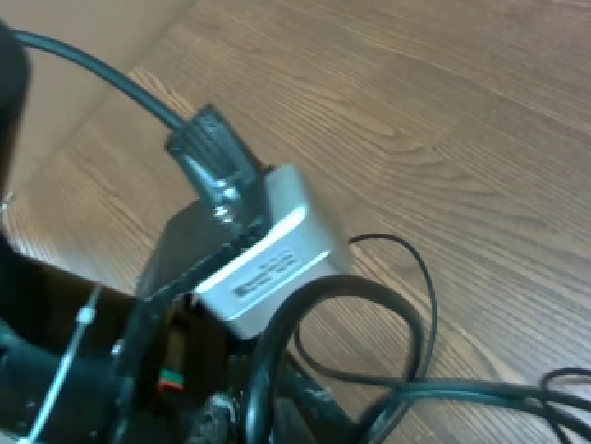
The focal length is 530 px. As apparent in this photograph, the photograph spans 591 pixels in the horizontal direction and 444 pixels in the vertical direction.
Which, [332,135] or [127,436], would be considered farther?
[332,135]

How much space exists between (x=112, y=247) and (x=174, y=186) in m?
0.118

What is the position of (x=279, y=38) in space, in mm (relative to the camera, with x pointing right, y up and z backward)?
(-22, 254, -740)

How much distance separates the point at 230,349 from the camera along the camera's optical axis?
0.182 metres

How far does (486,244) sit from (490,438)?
16.8 cm

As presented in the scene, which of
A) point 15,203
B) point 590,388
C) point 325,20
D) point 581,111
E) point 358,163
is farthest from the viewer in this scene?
point 15,203

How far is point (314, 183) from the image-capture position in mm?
609

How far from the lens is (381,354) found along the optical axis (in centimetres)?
49.4

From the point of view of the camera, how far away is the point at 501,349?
455 millimetres

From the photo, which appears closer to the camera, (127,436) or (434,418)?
(127,436)

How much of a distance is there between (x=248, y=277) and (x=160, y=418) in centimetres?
4.8

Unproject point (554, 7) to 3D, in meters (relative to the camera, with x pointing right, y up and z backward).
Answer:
(0.272, 0.226, -0.578)

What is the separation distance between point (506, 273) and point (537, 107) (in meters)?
0.175

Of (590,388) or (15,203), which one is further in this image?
(15,203)

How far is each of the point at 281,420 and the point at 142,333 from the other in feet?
0.315

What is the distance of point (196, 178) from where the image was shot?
0.554 ft

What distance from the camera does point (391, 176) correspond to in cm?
57.1

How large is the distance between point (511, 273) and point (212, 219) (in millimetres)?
386

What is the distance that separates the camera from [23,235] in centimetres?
80.1

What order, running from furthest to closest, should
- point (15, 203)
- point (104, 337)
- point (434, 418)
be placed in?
point (15, 203) → point (434, 418) → point (104, 337)

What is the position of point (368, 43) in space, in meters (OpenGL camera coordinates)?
(0.090, 0.221, -0.667)

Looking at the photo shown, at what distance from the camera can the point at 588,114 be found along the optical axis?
0.511 metres

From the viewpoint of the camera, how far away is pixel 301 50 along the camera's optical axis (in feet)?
2.336
